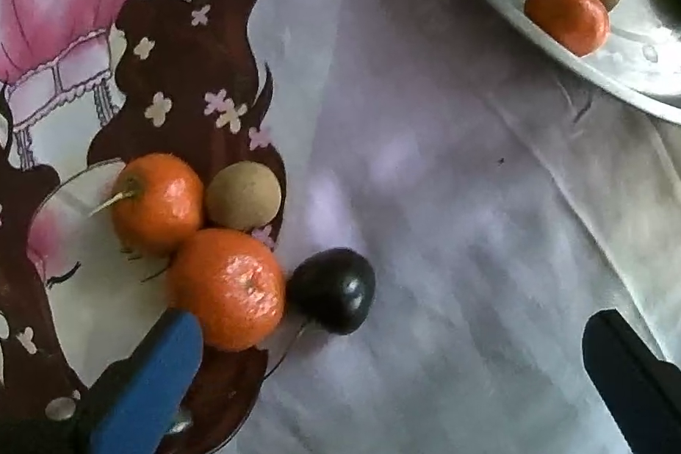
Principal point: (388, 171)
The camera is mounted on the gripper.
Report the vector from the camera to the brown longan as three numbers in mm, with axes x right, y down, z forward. -51, 5, 152
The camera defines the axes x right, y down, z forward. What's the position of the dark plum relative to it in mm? -18, 35, 147
